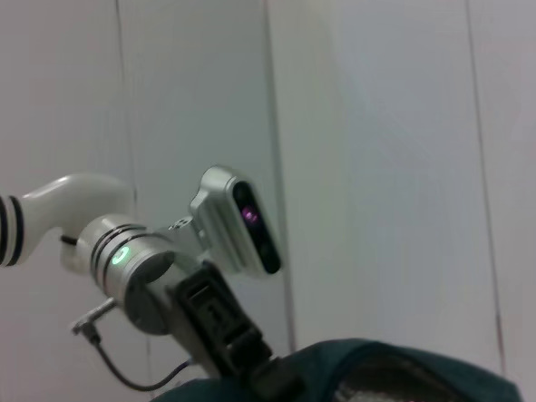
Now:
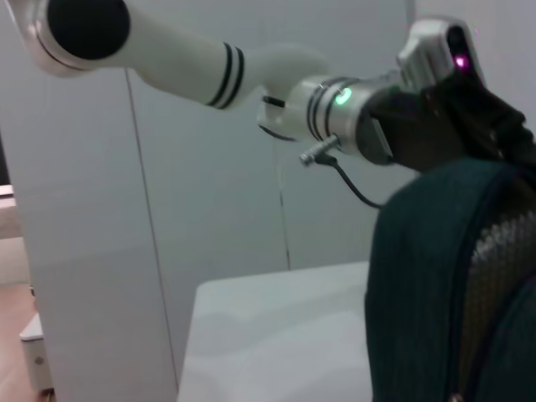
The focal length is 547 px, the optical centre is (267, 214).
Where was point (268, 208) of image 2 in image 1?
[132, 359]
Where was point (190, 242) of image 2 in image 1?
out of view
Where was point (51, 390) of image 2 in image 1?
out of view
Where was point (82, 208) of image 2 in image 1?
out of view
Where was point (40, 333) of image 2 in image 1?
out of view
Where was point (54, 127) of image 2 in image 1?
out of view
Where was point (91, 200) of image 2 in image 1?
out of view
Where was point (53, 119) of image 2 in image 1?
out of view
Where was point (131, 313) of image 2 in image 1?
out of view
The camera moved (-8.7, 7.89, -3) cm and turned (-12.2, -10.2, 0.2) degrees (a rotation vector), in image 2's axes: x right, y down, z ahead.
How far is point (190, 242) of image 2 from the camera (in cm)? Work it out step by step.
Match in image 1: out of view, so can't triangulate
Estimated depth ≈ 158.1 cm
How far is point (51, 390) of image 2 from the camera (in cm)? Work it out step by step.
Match in image 1: out of view, so can't triangulate
Estimated depth ≈ 204.1 cm
